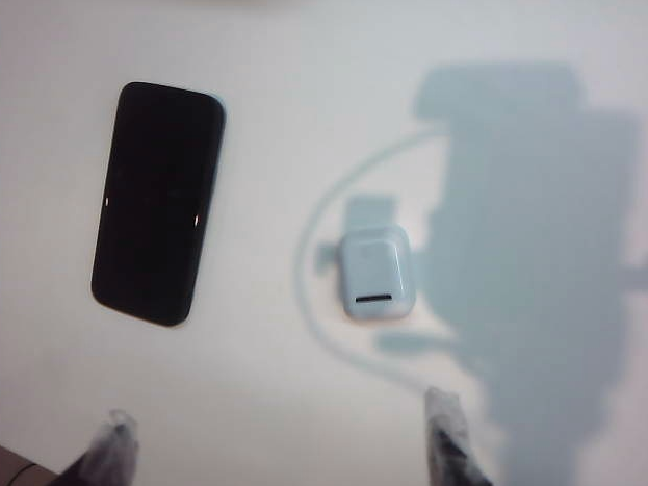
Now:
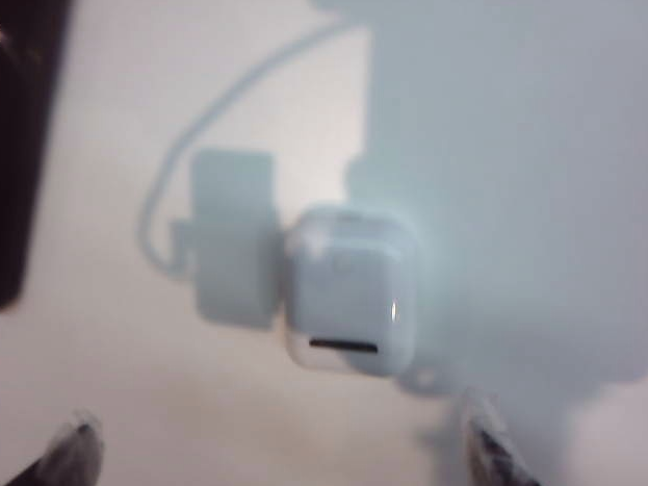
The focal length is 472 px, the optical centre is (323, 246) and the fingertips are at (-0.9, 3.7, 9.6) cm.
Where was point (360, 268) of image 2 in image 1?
[375, 253]
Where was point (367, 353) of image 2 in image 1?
[386, 300]
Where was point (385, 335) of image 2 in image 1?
[395, 288]
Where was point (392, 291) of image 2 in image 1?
[394, 264]
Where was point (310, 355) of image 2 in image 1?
[356, 307]
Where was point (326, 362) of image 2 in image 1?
[365, 311]
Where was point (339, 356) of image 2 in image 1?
[371, 305]
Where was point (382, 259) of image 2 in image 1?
[385, 247]
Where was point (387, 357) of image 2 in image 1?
[397, 301]
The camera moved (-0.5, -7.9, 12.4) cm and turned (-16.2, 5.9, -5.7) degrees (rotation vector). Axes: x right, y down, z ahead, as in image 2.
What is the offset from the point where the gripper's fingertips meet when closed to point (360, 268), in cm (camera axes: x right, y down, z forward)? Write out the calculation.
Match in image 1: (375, 253)
Lens distortion: small
Corrected for the turn = (375, 253) rotated by (16.2, -5.9, 5.7) degrees = (333, 120)
Parallax in y = 120 - 268 = -148 px
Pixels from centre = 120 - 246 = -126 px
Depth = (focal length * move down - pixels from centre * move ahead) / parallax = (472 * (-7.9) - (-126) * 12.4) / (-148) = (-3728.8 - (-1562.4)) / (-148) = -2166.4 / (-148) = 14.6 cm
Right of the camera = (x - centre x) * depth / focal length = (360 - 323) * 14.6 / 472 = 1.1 cm
Down from the camera = (y - centre y) * depth / focal length = (268 - 246) * 14.6 / 472 = 0.7 cm
From the fingertips = (right, down, depth) - fingertips = (1.1, 0.7, 14.6) - (-0.9, 3.7, 9.6) = (2.0, -3.0, 5.0) cm
Between the fingers? no
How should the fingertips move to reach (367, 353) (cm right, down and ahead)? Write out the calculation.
Match in image 1: (386, 300)
Lens distortion: small
Corrected for the turn = (386, 300) rotated by (16.2, -5.9, 5.7) degrees = (338, 169)
Parallax in y = 169 - 353 = -184 px
Pixels from centre = 169 - 246 = -77 px
Depth = (focal length * move down - pixels from centre * move ahead) / parallax = (472 * (-7.9) - (-77) * 12.4) / (-184) = (-3728.8 - (-954.8)) / (-184) = -2774 / (-184) = 15.1 cm
Right of the camera = (x - centre x) * depth / focal length = (367 - 323) * 15.1 / 472 = 1.4 cm
Down from the camera = (y - centre y) * depth / focal length = (353 - 246) * 15.1 / 472 = 3.4 cm
From the fingertips = (right, down, depth) - fingertips = (1.4, 3.4, 15.1) - (-0.9, 3.7, 9.6) = (2.3, -0.3, 5.5) cm
Between the fingers? no
